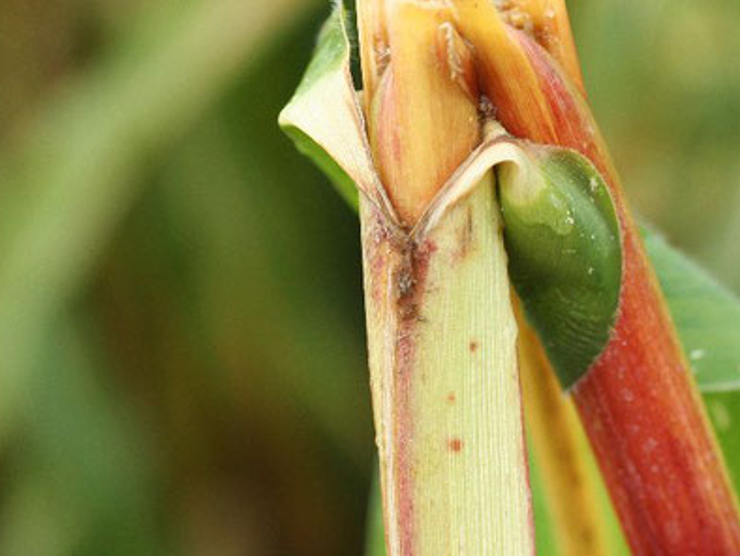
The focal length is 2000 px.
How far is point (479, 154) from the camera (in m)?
0.263
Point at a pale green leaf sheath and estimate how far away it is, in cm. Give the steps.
Position in the image: (431, 340)
Opposite edges: (337, 10), (487, 551)
Size in pixels = √((487 − 337)² + (551 − 10)²) = 561 px
Actual size ≈ 7.3 cm
Depth = focal length × actual size ÷ size in pixels = 2000 × 7.3 ÷ 561 = 26.0 cm
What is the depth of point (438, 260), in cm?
26.4
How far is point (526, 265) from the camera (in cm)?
27.6
